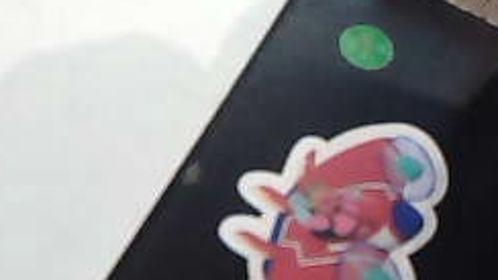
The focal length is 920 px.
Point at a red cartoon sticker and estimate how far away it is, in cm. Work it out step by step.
Location: (327, 238)
Opposite edges: (241, 257), (434, 224)
Span in the image = √((434 - 241)² + (257 - 224)²) = 196 px
Actual span ≈ 3.3 cm
Distance = focal length · actual span / span in the image = 920 · 3.3 / 196 = 15.5 cm
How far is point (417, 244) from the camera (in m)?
0.149
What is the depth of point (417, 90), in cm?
16.4
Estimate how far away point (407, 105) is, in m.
0.162
